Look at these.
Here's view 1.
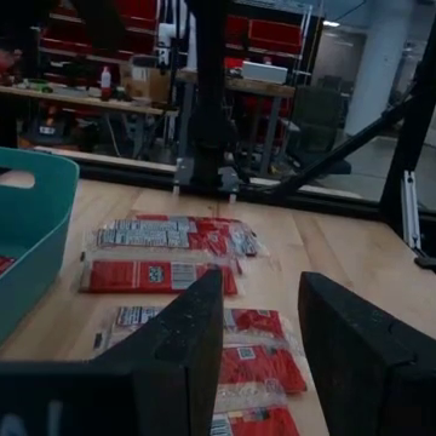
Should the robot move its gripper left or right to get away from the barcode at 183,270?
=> right
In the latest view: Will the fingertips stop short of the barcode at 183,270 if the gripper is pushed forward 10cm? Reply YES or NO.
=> YES
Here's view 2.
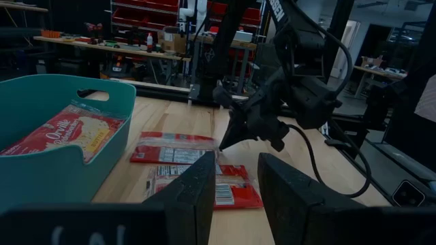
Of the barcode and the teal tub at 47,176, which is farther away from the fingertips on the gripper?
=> the barcode
